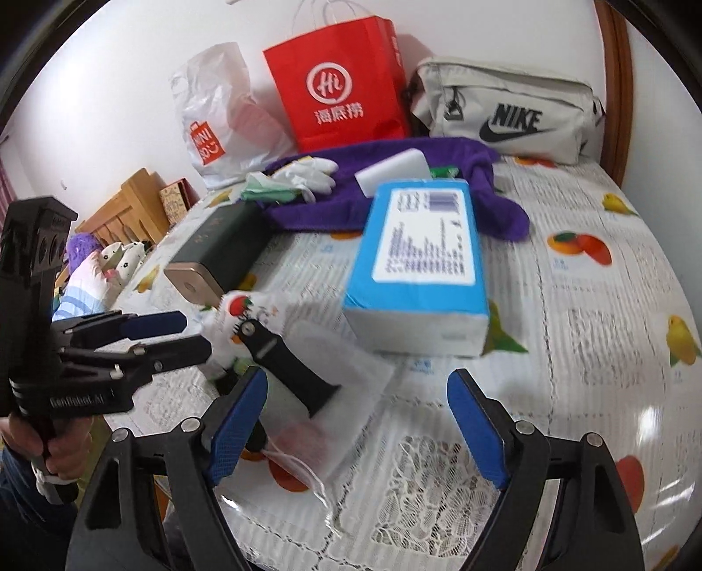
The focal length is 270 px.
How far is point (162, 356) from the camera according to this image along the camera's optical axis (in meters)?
0.120

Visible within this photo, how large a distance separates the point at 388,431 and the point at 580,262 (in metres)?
0.243

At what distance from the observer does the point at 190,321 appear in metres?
0.276

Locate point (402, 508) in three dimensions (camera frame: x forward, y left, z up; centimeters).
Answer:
(12.6, -2.7, -12.7)

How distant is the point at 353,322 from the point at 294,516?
14.0 cm

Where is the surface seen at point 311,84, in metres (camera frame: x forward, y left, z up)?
(0.381, 0.084, 0.398)

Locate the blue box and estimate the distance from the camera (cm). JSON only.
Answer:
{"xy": [420, 245], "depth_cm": 17.9}

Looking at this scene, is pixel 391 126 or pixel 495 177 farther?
pixel 391 126

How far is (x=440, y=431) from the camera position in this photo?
0.152m

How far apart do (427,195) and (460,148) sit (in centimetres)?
21.8

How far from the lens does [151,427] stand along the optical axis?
0.188 m

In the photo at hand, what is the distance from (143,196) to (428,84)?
1012 millimetres

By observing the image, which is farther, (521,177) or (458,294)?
(521,177)

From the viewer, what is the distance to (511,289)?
0.208 metres

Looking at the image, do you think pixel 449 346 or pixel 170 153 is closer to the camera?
pixel 449 346

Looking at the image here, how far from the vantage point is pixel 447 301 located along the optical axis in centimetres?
14.8

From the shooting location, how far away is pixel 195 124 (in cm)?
39.8

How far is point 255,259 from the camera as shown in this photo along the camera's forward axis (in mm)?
312
